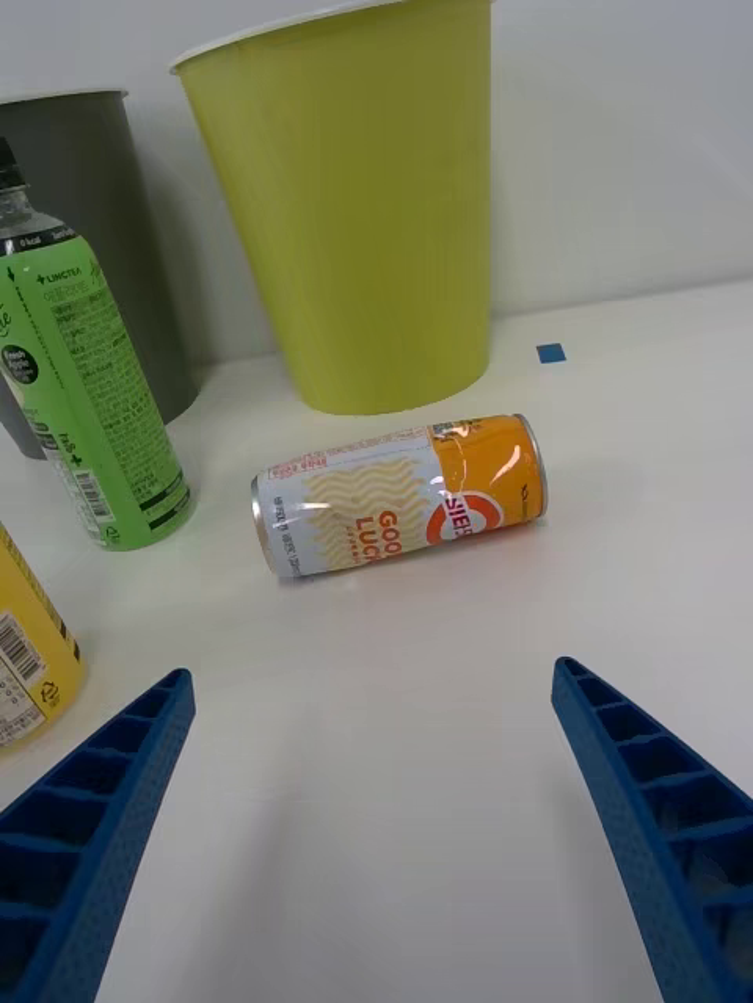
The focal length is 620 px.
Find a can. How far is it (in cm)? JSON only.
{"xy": [402, 494], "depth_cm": 27.5}
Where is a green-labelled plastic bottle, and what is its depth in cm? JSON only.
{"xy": [87, 400], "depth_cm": 30.2}
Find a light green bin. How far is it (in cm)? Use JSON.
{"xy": [358, 190], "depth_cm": 35.1}
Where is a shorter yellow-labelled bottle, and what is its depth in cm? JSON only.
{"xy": [24, 646], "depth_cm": 23.1}
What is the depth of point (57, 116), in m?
0.364
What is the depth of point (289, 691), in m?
0.243
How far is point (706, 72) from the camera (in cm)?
45.1
